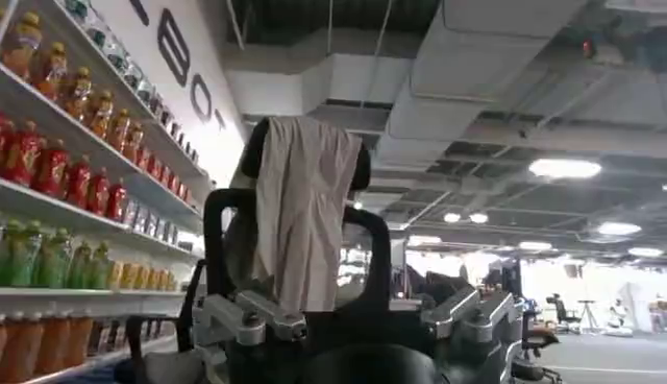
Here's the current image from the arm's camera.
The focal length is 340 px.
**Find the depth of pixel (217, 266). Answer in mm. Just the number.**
569

